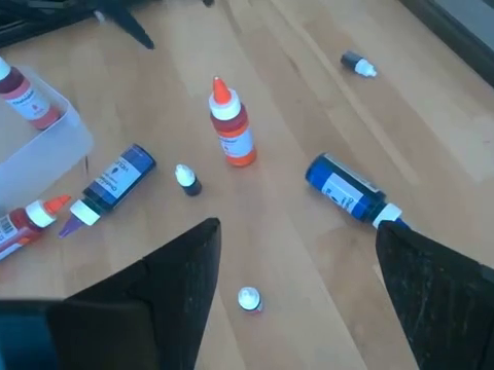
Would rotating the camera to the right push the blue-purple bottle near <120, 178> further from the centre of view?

yes

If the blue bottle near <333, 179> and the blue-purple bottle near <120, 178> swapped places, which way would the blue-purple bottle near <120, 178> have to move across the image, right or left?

right

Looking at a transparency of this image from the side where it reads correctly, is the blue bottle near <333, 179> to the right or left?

right

